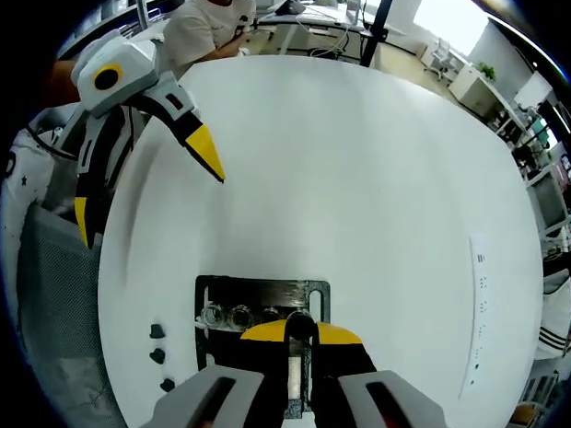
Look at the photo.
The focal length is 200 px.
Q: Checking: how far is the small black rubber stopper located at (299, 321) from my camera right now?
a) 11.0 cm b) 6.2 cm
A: a)
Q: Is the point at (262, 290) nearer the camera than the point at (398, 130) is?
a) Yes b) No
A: a)
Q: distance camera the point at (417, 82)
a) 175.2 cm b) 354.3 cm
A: a)
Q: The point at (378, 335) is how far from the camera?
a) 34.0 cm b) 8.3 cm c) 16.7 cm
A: c)
